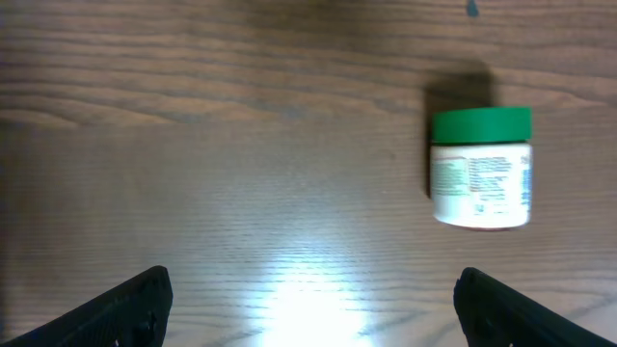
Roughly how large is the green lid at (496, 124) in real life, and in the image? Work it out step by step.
Physical size ~ 6.6 cm
Edges: (432, 127), (532, 123)
Apparent size = sqrt((532 - 432)**2 + (127 - 123)**2) = 100 px
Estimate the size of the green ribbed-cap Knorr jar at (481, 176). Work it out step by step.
Physical size ~ 8.0 cm
Edges: (481, 108), (481, 228)
Apparent size = 228 - 108 = 120 px
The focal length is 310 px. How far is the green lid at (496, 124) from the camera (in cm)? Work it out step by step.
Distance = focal length * physical size / apparent size = 310 * 6.6 / 100 = 20.5 cm
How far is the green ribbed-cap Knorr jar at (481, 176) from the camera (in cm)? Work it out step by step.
Distance = focal length * physical size / apparent size = 310 * 8.0 / 120 = 20.7 cm
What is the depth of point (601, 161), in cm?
27.8
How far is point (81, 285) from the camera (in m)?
0.263
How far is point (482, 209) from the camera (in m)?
0.207
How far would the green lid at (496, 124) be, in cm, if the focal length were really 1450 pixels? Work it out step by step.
Distance = focal length * physical size / apparent size = 1450 * 6.6 / 100 = 95.7 cm
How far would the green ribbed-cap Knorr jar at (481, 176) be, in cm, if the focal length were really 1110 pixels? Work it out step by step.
Distance = focal length * physical size / apparent size = 1110 * 8.0 / 120 = 74.0 cm
